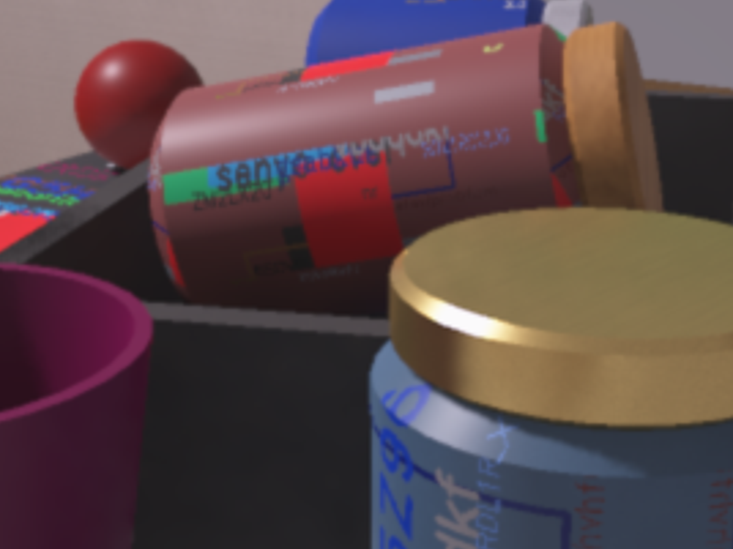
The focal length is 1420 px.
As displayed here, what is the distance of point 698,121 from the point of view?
22.23 inches

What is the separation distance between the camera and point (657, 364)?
205 mm

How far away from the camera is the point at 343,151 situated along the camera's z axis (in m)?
0.35

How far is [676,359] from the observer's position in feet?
0.67

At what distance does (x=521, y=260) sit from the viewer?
242mm

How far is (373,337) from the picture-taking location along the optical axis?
0.31 m

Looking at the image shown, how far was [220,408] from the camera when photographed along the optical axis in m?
0.32
